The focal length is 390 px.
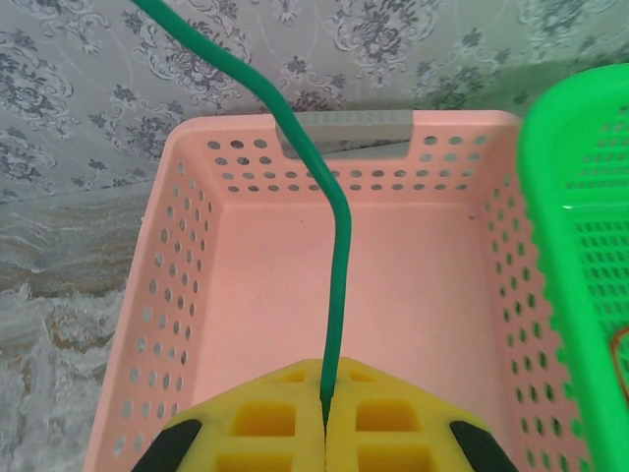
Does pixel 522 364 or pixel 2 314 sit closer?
pixel 522 364

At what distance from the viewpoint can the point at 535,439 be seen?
190 mm

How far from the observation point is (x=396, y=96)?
0.287 m

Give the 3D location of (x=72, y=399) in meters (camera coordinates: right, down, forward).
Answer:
(-0.162, 0.107, 0.249)

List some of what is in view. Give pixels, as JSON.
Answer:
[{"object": "green cable", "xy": [339, 256]}]

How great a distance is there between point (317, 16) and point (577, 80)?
0.147 meters

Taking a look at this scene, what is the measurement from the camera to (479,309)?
24.8cm

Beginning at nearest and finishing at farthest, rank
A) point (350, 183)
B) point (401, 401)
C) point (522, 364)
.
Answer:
point (401, 401) < point (522, 364) < point (350, 183)

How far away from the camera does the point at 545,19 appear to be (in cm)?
24.3

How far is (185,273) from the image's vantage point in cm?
23.9

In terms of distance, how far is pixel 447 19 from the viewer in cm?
23.5

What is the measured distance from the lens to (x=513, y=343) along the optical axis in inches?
8.64

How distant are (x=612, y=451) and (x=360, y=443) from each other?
0.424ft

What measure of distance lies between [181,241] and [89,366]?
11.4cm

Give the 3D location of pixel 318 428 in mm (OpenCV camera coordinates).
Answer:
(0, 31, 62)

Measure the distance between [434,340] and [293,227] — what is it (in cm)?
12.4

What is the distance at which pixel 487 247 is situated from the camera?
0.838 feet
